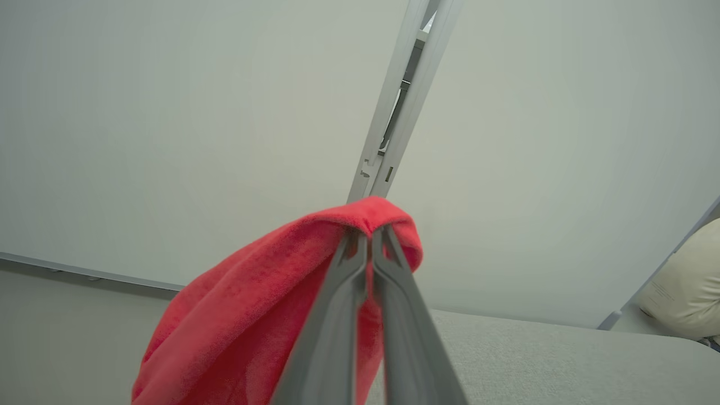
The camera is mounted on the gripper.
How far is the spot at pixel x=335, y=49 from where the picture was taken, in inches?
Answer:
18.7 in
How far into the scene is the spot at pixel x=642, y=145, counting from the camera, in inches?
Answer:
21.0 in
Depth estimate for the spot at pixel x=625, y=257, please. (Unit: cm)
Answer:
69.6 cm
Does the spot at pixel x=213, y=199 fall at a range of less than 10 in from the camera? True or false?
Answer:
false
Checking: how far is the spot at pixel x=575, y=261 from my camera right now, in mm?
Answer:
690 mm
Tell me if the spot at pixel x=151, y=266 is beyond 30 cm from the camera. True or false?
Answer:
true
